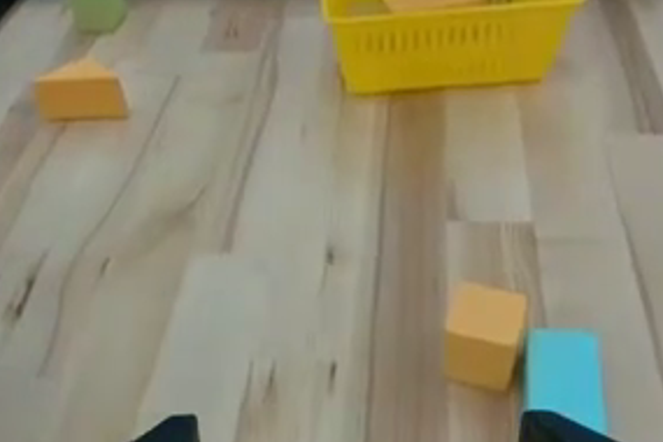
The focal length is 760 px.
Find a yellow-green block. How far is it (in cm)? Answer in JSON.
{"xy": [98, 3], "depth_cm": 56.9}
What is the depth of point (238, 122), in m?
0.477
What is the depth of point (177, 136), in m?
0.471
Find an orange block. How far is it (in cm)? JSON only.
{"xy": [77, 91], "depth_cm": 48.2}
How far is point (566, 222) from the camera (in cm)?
38.5
